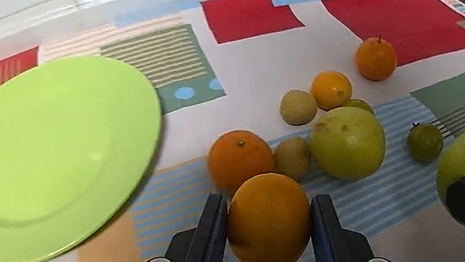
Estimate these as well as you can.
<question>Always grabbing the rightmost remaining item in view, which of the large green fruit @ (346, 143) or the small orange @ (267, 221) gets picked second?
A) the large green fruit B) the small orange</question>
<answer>B</answer>
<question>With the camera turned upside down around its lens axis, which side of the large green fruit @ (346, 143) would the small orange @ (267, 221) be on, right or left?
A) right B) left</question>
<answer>A</answer>
